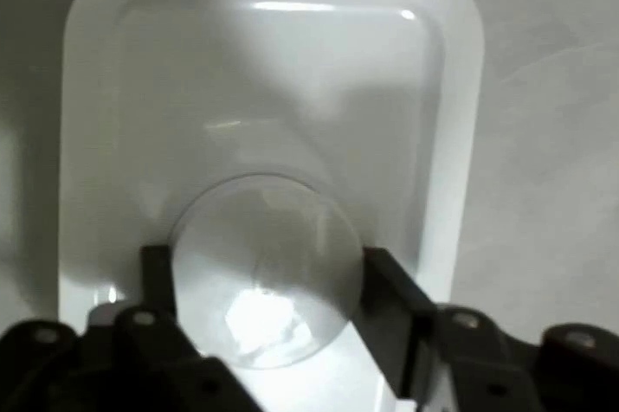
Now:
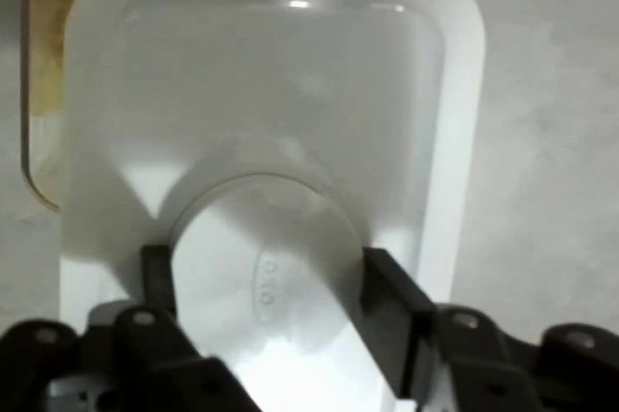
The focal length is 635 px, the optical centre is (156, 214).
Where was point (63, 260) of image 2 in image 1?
moved
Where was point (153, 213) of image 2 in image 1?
moved
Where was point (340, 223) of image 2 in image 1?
moved
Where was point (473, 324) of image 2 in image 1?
on the gripper
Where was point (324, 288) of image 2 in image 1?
moved
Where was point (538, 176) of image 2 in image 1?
hidden
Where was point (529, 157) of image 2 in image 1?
hidden
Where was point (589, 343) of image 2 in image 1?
on the gripper
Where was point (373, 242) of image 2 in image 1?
moved
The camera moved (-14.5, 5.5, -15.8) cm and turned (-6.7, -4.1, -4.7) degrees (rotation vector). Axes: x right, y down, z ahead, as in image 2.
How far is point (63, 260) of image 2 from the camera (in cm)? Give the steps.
In image 1: it moved, so can't triangulate
Depth by eye ~ 16.9 cm
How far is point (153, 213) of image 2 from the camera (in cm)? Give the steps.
In image 1: it moved, so can't triangulate
Depth by eye ~ 16.8 cm
